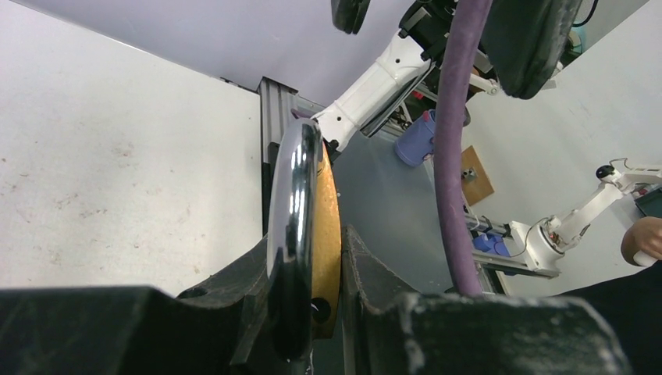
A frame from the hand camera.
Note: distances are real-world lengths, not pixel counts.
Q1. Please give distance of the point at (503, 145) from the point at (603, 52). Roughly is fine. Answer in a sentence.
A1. The segment joining the point at (503, 145) and the point at (603, 52) has a length of 80 centimetres.

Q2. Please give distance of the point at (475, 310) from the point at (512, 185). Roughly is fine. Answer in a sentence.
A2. The segment joining the point at (475, 310) and the point at (512, 185) has a length of 269 centimetres.

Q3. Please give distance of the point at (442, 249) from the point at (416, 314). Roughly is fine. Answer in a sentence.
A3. The segment joining the point at (442, 249) and the point at (416, 314) has a length of 82 centimetres.

